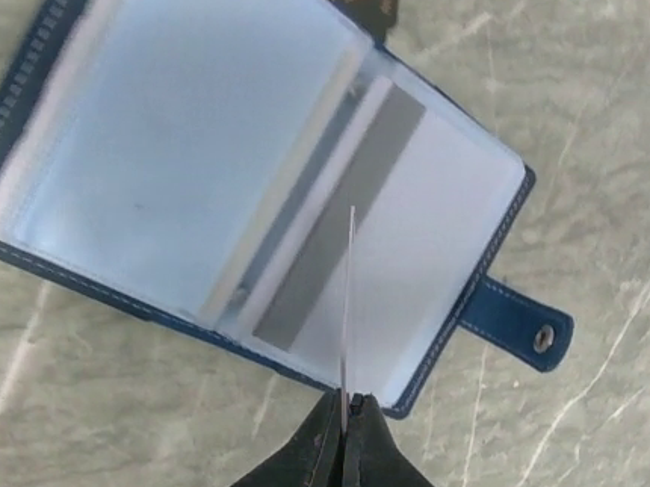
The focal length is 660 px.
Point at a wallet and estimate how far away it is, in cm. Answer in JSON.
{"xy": [212, 130], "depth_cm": 18.0}
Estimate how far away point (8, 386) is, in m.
0.179
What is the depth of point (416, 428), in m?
0.259
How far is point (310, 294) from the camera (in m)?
0.208
